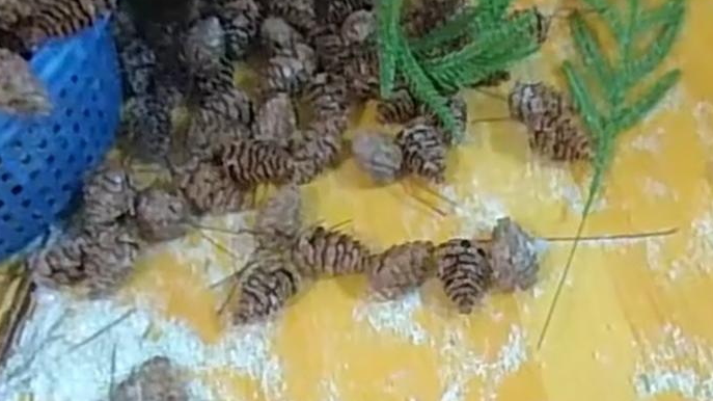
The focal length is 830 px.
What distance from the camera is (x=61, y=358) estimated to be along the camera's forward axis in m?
0.404

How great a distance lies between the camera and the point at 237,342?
396 mm

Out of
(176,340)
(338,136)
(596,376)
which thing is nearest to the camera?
(596,376)

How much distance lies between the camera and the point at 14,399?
1.303 ft

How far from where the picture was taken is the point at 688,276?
0.377 m

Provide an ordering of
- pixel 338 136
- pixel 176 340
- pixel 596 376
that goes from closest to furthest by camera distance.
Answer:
1. pixel 596 376
2. pixel 176 340
3. pixel 338 136

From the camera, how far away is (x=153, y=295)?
1.384 ft

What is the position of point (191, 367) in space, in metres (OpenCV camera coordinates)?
(-0.075, 0.078, 0.391)

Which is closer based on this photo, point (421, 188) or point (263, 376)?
point (263, 376)

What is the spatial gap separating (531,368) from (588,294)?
1.87 inches

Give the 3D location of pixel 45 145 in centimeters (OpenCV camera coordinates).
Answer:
(-14.2, -2.4, 40.8)

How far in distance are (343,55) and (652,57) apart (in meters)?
0.173

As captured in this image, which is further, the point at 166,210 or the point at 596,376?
the point at 166,210

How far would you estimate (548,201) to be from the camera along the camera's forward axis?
41.7 cm

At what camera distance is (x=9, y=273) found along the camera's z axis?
1.454 feet

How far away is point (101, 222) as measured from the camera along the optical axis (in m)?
0.424

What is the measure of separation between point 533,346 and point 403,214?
9.9 cm

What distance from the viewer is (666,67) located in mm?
454

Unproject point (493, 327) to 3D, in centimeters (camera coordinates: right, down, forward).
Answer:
(6.4, 5.9, 37.8)

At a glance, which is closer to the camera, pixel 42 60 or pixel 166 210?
pixel 42 60

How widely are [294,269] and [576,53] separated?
20.6 cm

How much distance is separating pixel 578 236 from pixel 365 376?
0.125 meters

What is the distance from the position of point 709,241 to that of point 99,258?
296mm
